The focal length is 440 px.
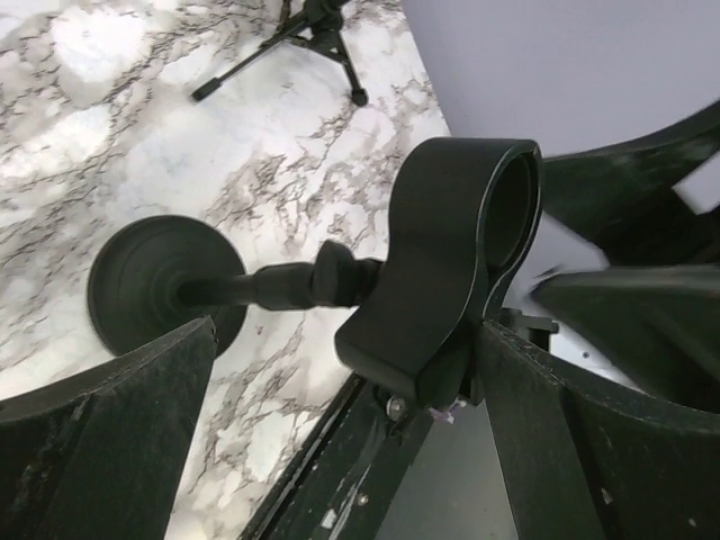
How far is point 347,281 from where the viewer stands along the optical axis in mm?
170

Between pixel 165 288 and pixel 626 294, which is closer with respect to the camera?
pixel 626 294

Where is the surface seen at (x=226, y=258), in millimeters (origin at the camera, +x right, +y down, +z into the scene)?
(-101, -13, 325)

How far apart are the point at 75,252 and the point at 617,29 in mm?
581

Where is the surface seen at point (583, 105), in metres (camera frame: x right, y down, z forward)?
(0.282, -0.218, 0.558)

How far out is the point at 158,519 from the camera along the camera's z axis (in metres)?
0.11

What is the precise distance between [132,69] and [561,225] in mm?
294

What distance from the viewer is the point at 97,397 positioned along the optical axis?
8.5 cm

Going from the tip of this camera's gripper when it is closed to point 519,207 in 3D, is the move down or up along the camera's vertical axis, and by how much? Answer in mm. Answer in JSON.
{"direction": "up", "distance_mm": 44}

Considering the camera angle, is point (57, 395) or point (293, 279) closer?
point (57, 395)

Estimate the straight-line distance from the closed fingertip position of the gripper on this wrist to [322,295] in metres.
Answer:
0.03

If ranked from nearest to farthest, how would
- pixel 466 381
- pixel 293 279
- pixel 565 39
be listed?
pixel 466 381
pixel 293 279
pixel 565 39

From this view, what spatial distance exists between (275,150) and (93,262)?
177 millimetres

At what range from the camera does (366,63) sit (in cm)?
48.8

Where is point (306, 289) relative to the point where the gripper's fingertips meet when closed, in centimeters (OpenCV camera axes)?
(-2.0, -1.2, 5.4)

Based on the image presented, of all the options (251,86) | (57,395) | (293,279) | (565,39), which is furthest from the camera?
(565,39)

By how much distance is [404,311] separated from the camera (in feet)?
0.49

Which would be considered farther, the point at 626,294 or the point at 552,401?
the point at 626,294

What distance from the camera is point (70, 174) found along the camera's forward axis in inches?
10.42

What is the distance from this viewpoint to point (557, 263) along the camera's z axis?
725mm

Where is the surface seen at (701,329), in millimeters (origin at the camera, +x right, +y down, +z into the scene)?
(112, 18, 144)

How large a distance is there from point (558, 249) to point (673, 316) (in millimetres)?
606

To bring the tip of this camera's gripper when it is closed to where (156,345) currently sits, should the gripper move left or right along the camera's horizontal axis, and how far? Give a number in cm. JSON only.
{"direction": "left", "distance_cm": 4.8}

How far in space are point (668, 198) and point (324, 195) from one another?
284mm

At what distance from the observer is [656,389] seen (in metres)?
0.16

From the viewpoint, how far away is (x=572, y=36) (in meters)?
0.52

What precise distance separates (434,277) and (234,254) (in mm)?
219
